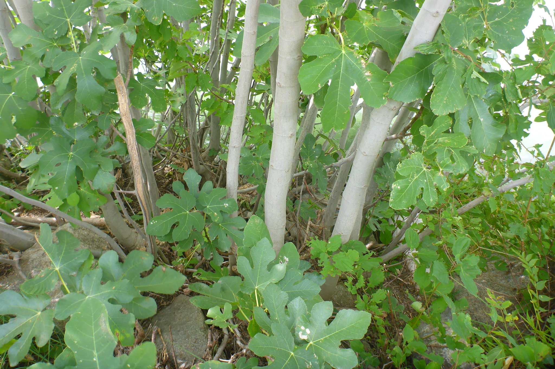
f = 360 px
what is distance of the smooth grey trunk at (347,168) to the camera 1.42 m
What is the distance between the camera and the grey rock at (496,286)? 1.46 m
